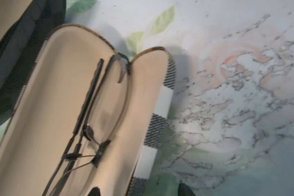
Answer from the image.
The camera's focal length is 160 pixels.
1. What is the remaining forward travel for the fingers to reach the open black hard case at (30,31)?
81 mm.
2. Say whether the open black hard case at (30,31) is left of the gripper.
Yes.
